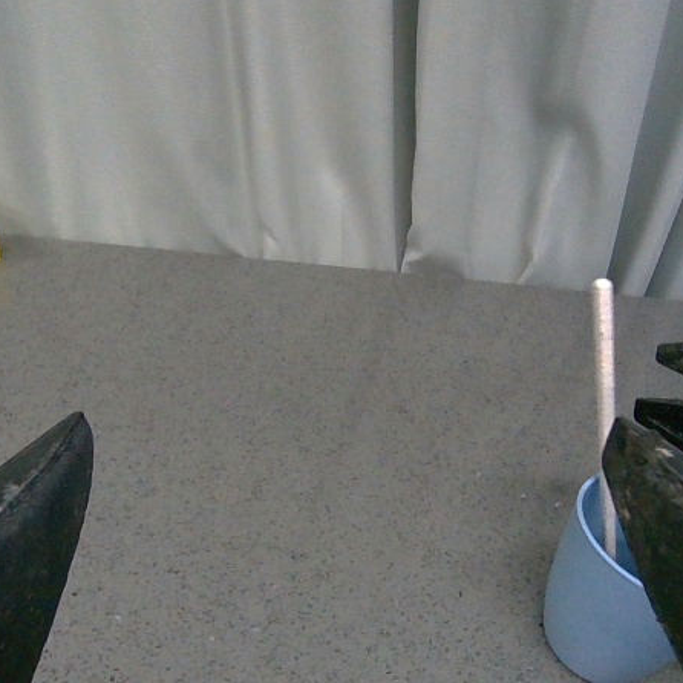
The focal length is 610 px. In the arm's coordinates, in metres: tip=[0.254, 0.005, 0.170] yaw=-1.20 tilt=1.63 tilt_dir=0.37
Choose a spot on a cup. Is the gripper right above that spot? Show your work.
Cup: pixel (593, 622)
Going straight down, the gripper lands: below the picture
Gap right in the picture ~ 0.146 m
Gap up in the picture ~ 0.118 m
Picture right, in the arm's axes = (cos(yaw), sin(yaw)) = (cos(-1.20), sin(-1.20)) = (0.362, -0.932)
Picture up, in the arm's axes = (-sin(yaw), cos(yaw)) = (0.932, 0.362)
Move = gap right * picture right + gap up * picture up = 0.146 * (0.362, -0.932) + 0.118 * (0.932, 0.362) = (0.163, -0.093) m
Target = tip + move = (0.254, 0.005) + (0.163, -0.093) = (0.417, -0.088) m
Length of the move = sqrt(0.163**2 + (-0.093)**2) = 0.188 m
Lined up (within 0.02 m)? 0.188 >= 0.02, so no
